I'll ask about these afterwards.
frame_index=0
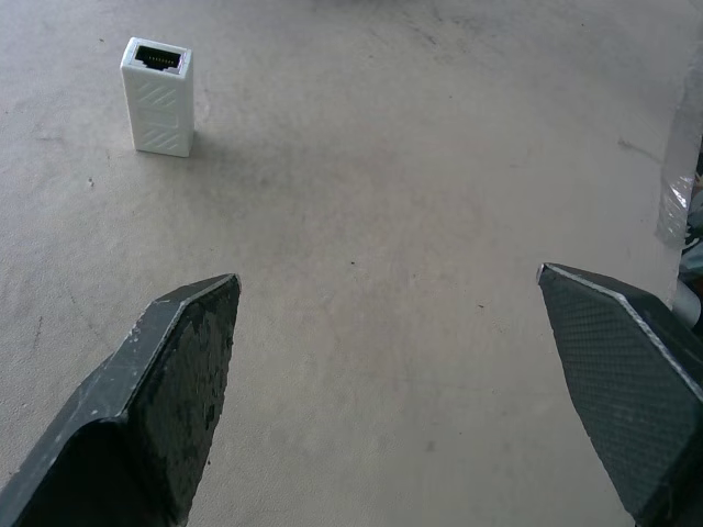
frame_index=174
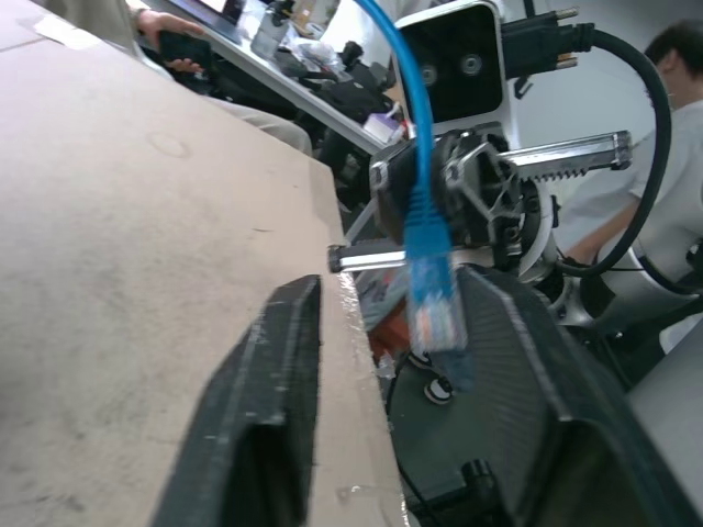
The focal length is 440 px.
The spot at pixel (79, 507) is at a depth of 18 centimetres.
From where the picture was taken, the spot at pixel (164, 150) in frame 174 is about 43 centimetres away.
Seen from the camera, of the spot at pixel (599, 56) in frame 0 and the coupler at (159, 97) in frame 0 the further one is the spot at pixel (599, 56) in frame 0.
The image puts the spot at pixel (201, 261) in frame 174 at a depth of 33 centimetres.
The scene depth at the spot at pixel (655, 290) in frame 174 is 29 centimetres.
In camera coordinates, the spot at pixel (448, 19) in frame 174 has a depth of 17 centimetres.
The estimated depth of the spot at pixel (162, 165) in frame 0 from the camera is 17 centimetres.
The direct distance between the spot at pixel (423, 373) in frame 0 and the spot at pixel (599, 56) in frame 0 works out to 29 centimetres.
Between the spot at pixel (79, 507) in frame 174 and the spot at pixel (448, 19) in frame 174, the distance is 25 centimetres.
